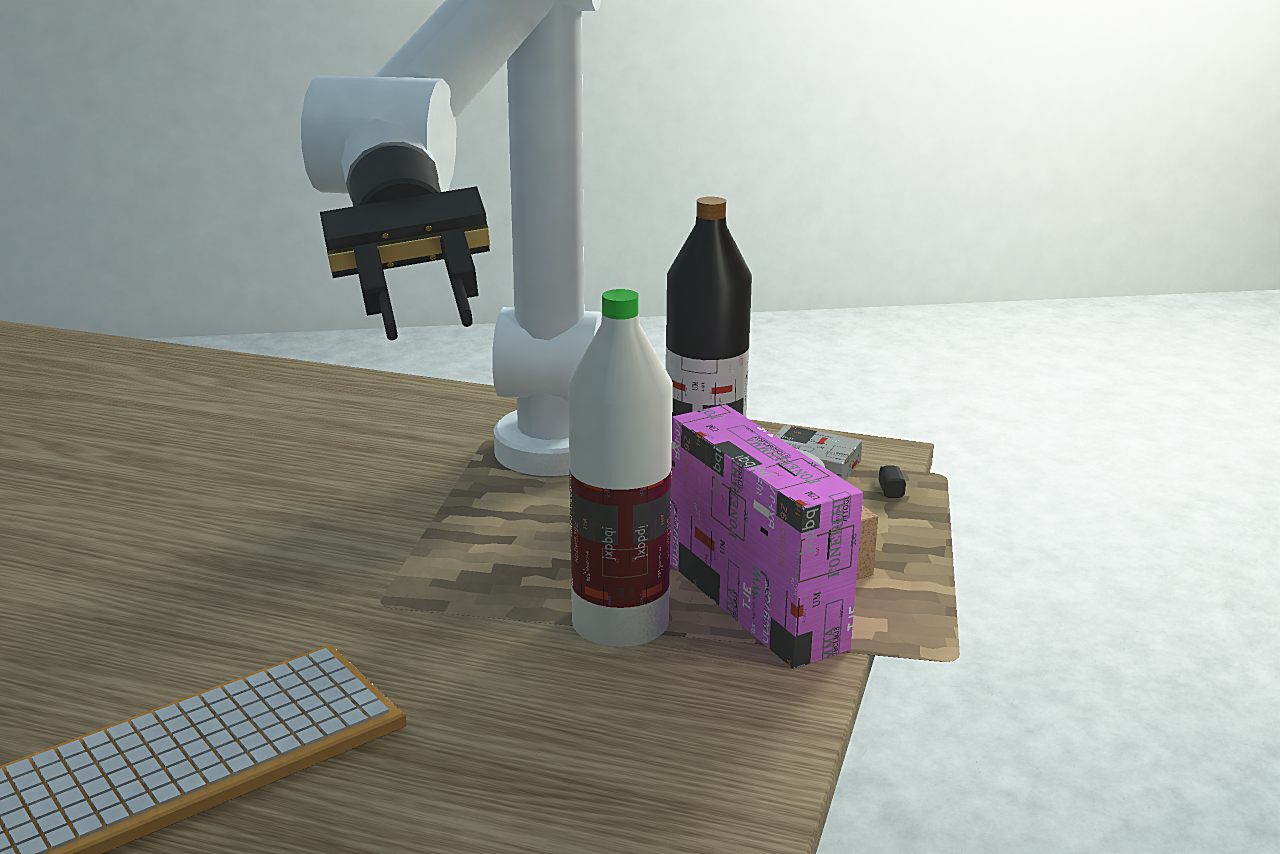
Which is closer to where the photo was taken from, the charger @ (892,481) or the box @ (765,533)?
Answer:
The box
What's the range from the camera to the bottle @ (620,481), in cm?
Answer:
116.4 centimeters
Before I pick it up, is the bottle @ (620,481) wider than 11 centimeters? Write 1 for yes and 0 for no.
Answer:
0
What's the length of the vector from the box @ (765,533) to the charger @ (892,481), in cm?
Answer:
33.5 centimeters
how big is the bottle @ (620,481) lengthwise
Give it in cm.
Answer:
31.8 centimeters
